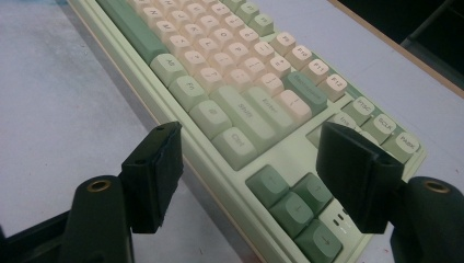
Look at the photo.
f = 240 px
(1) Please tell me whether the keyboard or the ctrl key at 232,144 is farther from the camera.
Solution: The farther one is the keyboard.
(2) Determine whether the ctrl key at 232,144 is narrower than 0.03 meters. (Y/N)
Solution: Y.
